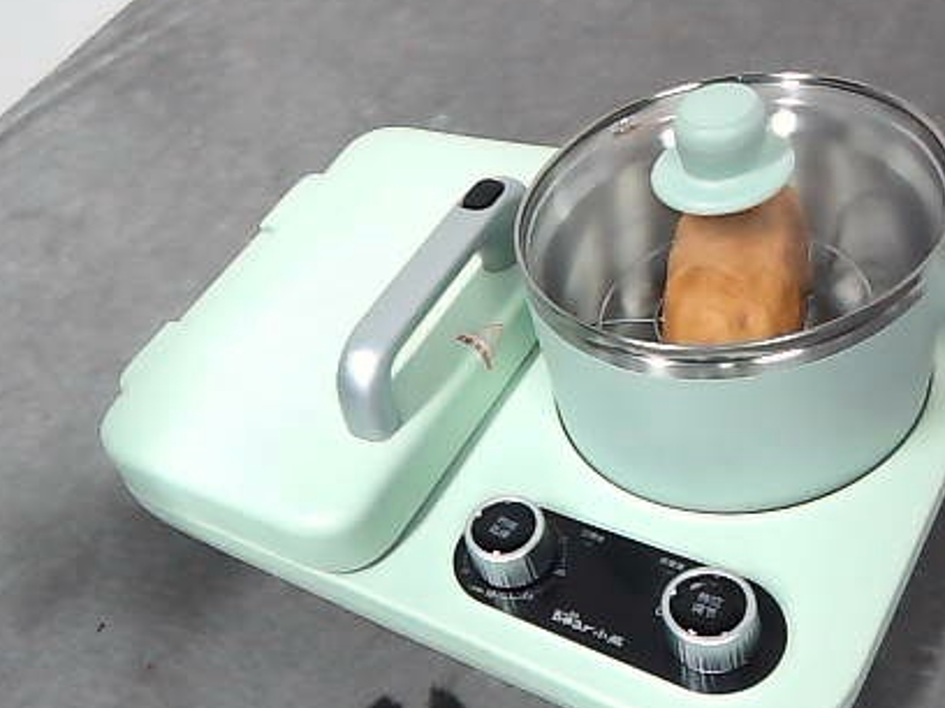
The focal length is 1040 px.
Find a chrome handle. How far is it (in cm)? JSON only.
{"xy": [404, 322], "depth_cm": 43.1}
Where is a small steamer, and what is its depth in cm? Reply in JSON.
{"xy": [740, 424], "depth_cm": 36.8}
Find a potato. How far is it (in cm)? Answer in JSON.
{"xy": [737, 276], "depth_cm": 37.6}
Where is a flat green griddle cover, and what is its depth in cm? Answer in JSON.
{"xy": [279, 371], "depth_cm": 48.5}
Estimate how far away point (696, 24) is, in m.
0.722
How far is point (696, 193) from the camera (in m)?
0.365
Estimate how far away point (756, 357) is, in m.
0.344
